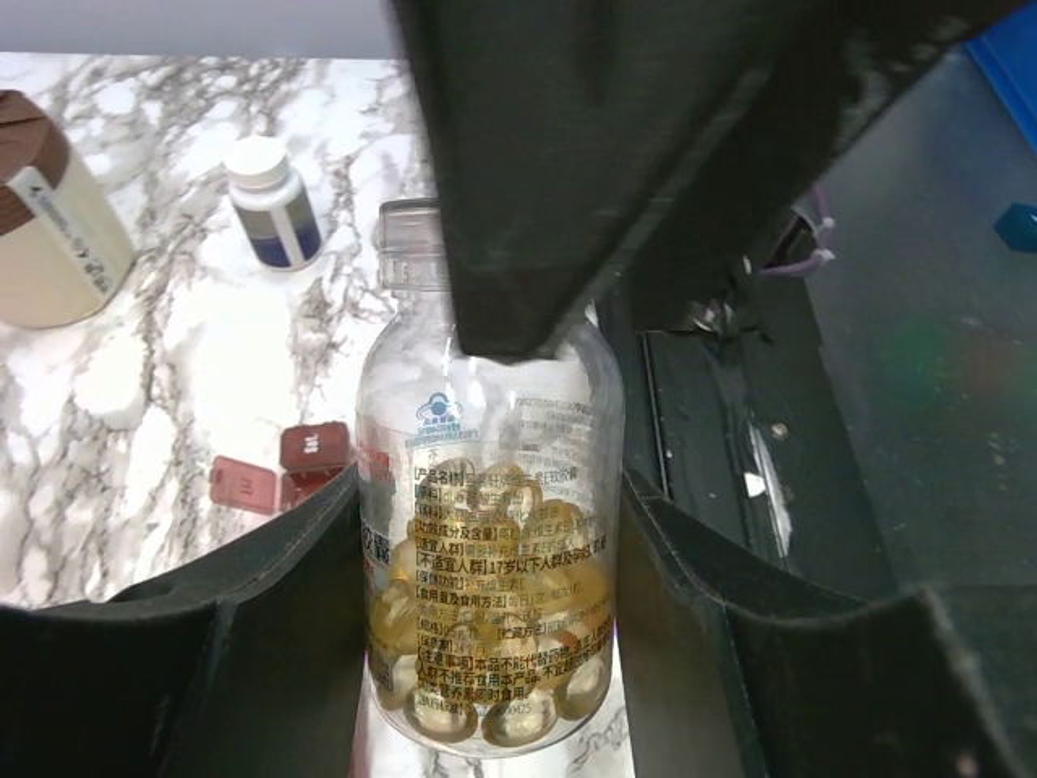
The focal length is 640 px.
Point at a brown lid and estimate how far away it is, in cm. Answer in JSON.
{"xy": [34, 141], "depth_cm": 38.6}
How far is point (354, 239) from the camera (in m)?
0.500
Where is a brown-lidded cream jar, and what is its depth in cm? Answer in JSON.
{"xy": [67, 252], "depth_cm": 41.2}
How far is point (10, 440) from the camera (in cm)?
39.8
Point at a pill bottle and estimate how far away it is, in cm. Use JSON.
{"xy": [488, 461], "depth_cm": 10.1}
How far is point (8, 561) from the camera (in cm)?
35.7
